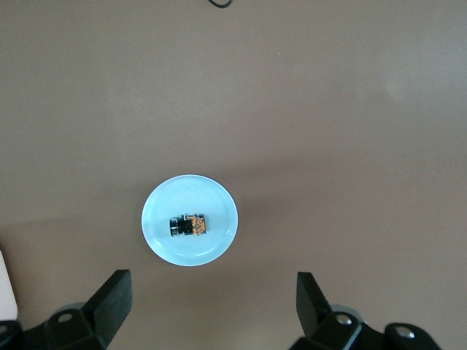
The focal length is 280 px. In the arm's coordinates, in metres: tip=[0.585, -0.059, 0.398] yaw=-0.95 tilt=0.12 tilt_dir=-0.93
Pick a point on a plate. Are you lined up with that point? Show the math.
Plate: pixel (219, 197)
Spot straight below the gripper: (203, 184)
Offset right in the picture ≈ 0.029 m
Offset up in the picture ≈ -0.026 m
Picture right, in the arm's axes = (cos(yaw), sin(yaw)) = (cos(-0.95), sin(-0.95)) = (0.582, -0.813)
Picture up, in the arm's axes = (-sin(yaw), cos(yaw)) = (0.813, 0.582)
Move = offset right · picture right + offset up · picture up = 0.029 · (0.582, -0.813) + (-0.026) · (0.813, 0.582) = (-0.004, -0.039) m
Target = tip + move = (0.585, -0.059) + (-0.004, -0.039) = (0.581, -0.098) m
Distance to move = √((-0.004)² + (-0.039)²) = 0.039 m
Lined up (within 0.02 m)? 0.039 ≥ 0.02, so no
